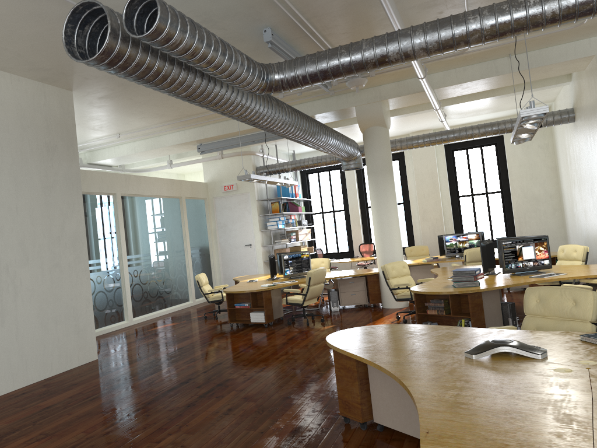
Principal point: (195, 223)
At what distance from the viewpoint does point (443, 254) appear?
12.6 metres

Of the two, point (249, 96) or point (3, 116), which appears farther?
point (3, 116)

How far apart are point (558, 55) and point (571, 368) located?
7804mm

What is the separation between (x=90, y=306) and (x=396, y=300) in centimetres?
521

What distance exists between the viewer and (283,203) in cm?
1569

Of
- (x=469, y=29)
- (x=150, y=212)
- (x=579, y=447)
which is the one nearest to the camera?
(x=579, y=447)

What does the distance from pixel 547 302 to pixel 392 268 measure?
4.58m

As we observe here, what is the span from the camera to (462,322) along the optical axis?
275 inches

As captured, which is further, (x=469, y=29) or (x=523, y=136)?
(x=523, y=136)

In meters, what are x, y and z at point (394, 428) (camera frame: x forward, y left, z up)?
(4.17, -1.61, -1.65)

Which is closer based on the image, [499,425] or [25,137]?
[499,425]

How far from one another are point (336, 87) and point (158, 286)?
637cm

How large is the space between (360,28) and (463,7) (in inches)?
50.9

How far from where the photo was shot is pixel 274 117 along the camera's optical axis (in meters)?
7.55

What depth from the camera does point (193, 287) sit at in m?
14.4

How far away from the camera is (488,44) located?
836cm

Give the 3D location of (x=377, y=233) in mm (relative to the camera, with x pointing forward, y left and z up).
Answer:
(10608, -3740, -185)

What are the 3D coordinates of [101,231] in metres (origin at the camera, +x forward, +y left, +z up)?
(11.35, 2.07, -0.16)

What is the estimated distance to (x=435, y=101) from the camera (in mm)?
10248

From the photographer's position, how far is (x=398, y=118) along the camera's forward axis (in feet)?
44.9

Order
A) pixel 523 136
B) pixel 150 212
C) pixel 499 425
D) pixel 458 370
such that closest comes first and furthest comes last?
pixel 499 425
pixel 458 370
pixel 523 136
pixel 150 212

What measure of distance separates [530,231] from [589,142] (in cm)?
569

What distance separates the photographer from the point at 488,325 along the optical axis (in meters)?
7.20
